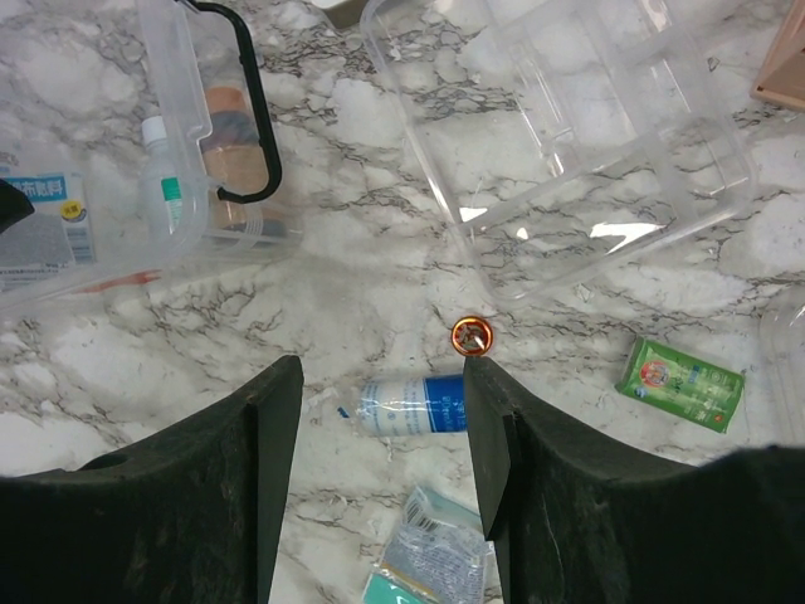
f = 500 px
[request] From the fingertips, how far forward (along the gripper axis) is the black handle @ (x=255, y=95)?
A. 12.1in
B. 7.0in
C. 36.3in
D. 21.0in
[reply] B
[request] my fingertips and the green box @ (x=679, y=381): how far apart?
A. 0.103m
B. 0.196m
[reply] B
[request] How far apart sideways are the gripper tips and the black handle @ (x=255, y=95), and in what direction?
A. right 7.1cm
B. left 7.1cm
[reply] B
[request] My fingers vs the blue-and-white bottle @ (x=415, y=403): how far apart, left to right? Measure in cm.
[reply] Right 1.4cm
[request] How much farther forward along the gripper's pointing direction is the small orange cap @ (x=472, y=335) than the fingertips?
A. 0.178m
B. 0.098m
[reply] B
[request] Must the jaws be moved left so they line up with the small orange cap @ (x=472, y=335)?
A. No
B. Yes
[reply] A
